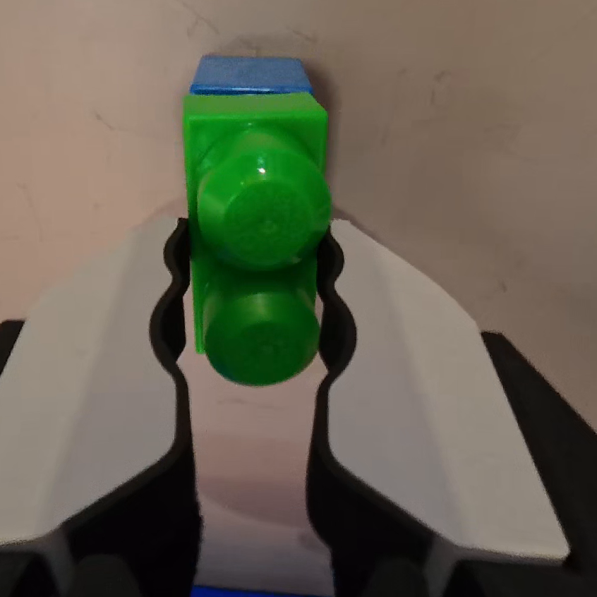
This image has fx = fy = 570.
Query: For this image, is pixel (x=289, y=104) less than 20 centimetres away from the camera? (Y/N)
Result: Y
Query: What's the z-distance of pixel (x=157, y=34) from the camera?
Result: approx. 16.4 centimetres
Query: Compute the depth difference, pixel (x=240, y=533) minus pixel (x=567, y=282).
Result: approx. 7.3 centimetres
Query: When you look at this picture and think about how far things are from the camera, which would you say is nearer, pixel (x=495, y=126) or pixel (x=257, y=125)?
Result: pixel (x=257, y=125)
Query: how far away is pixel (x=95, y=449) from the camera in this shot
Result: approx. 7.1 centimetres
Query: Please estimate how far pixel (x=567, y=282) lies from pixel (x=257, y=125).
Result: approx. 15.7 centimetres
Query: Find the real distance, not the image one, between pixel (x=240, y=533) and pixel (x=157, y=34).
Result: approx. 24.1 centimetres
